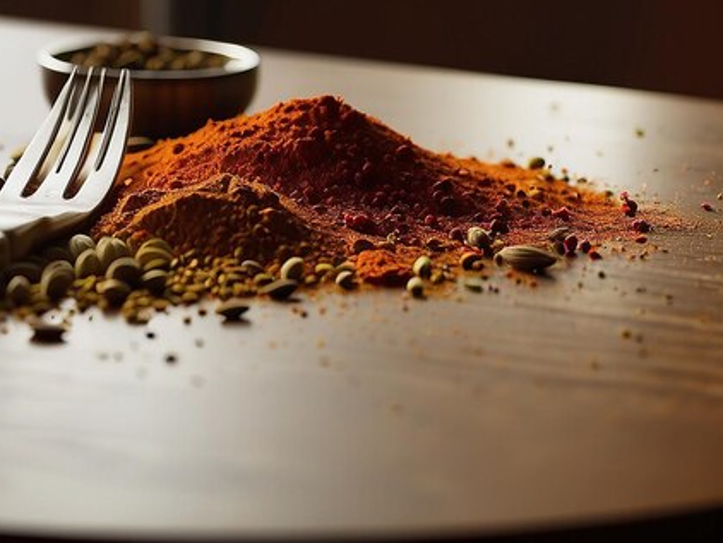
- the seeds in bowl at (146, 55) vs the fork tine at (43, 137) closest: The fork tine
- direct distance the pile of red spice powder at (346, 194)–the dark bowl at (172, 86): 9.7cm
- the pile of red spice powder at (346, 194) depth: 60.4cm
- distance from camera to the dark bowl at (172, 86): 68.2cm
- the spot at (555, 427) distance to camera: 47.5cm
